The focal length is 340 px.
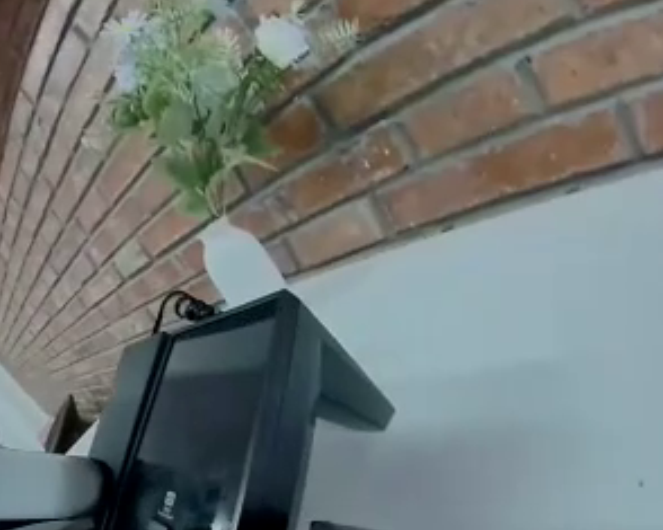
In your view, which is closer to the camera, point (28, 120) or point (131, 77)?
point (131, 77)

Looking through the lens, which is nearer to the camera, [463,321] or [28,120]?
[463,321]

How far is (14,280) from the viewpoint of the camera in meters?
0.82

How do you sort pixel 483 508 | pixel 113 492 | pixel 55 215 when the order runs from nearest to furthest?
pixel 113 492 < pixel 483 508 < pixel 55 215

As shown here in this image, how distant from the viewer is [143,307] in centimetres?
62.2

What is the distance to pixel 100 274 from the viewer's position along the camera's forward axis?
61.9 centimetres

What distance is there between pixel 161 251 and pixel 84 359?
745 mm

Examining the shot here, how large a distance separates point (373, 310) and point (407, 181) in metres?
0.14

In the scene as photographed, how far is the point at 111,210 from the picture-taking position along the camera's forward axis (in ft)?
1.69

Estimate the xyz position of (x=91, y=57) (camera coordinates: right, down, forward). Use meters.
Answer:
(-0.291, -0.311, 0.378)

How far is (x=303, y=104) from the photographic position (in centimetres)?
35.6

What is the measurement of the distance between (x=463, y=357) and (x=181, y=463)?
0.18 meters

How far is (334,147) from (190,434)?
12.80 inches

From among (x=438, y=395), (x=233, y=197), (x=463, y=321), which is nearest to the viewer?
(x=438, y=395)

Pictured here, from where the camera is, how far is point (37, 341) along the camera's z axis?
1.04 m

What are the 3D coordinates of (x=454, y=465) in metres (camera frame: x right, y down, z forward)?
(0.067, 0.093, 0.158)

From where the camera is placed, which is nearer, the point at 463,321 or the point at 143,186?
the point at 463,321

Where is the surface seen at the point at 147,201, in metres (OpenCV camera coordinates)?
(-0.269, -0.109, 0.479)

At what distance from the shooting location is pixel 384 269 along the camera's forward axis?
1.217 ft

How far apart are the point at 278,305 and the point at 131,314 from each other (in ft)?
2.21

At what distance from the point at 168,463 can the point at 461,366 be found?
173mm

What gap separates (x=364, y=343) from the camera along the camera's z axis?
277mm

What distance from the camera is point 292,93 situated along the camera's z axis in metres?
0.35
